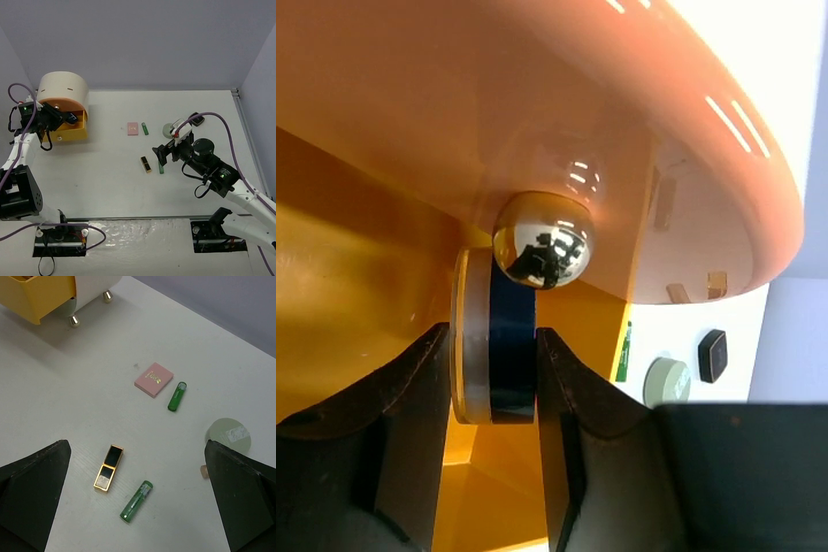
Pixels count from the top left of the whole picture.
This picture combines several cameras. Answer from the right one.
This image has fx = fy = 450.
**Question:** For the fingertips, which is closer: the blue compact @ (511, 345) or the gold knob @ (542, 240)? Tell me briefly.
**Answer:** Looks like the blue compact.

